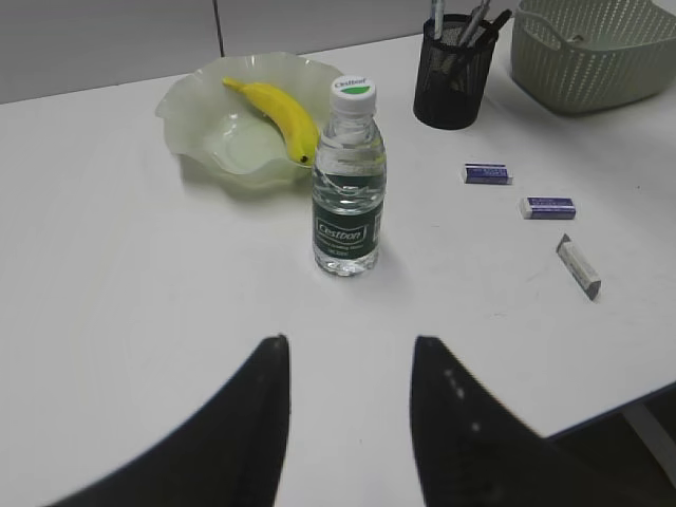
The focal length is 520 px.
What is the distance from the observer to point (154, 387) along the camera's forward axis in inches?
14.89

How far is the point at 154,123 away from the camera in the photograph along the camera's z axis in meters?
0.598

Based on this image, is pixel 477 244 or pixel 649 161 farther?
pixel 649 161

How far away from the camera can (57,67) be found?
612 millimetres

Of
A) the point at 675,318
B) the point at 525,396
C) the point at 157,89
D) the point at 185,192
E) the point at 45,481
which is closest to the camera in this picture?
the point at 45,481

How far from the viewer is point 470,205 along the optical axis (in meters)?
0.518

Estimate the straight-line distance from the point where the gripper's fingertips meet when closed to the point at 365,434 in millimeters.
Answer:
260

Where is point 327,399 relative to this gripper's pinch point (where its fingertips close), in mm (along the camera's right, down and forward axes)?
(-10, 85, 255)

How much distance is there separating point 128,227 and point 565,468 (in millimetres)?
475

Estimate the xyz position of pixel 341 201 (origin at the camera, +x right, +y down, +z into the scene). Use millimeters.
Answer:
(2, -24, 388)

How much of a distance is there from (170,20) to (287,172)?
274 mm

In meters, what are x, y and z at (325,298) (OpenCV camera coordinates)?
(-0.011, 0.055, 0.436)

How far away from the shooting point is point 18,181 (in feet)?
1.726

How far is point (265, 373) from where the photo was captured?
0.097m

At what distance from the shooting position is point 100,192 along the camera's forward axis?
0.517 meters

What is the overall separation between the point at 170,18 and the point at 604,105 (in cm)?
52.3

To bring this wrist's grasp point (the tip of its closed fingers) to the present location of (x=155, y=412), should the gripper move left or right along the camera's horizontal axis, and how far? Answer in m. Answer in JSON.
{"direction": "left", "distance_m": 0.130}

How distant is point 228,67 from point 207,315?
0.991 ft

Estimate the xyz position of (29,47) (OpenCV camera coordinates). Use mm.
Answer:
(-346, -208, 585)

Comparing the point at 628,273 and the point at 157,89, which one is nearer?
the point at 628,273

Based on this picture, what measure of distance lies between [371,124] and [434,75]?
25.0cm

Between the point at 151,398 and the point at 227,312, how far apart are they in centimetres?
8.5

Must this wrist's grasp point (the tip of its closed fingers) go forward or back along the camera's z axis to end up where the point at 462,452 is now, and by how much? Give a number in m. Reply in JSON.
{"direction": "back", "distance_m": 0.043}

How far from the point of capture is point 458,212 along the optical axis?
20.10 inches

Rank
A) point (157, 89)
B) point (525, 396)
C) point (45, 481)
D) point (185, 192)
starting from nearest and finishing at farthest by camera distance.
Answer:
1. point (45, 481)
2. point (525, 396)
3. point (185, 192)
4. point (157, 89)

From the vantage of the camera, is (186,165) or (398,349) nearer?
(398,349)

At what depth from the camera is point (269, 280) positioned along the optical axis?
0.447 m
